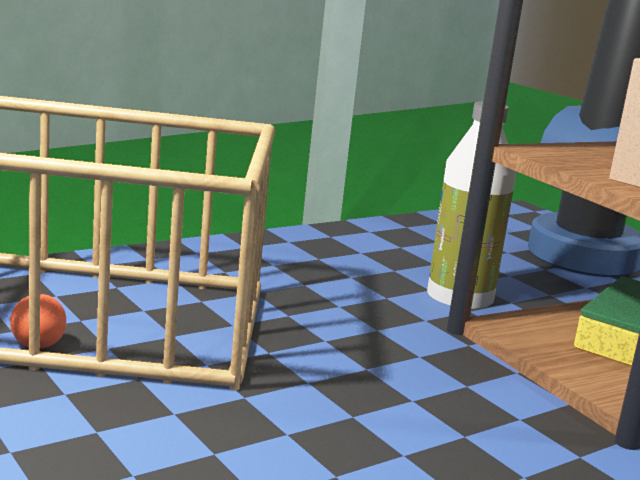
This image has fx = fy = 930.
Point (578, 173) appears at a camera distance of 68 cm.
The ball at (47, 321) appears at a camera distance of 67 cm.
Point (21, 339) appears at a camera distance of 67 cm.
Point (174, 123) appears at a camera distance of 78 cm.
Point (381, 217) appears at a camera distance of 110 cm.
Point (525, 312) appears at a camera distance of 82 cm.
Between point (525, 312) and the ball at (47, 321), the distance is 41 cm.
